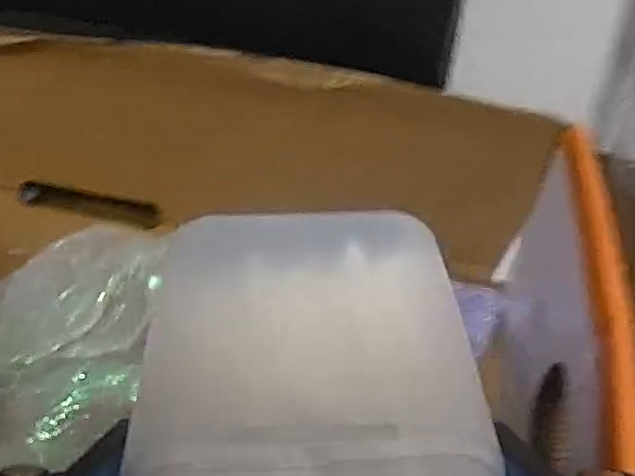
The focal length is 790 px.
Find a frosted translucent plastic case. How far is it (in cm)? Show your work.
Location: (308, 441)
Opposite edges: (127, 433), (492, 420)
Apparent span = √((492 − 127)² + (433 − 420)²) = 365 px
Actual span ≈ 5.5 cm
Distance = focal length × actual span ÷ apparent span = 790 × 5.5 ÷ 365 = 11.9 cm
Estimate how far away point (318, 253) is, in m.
0.153
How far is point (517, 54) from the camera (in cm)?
37.1
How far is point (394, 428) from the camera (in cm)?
11.4
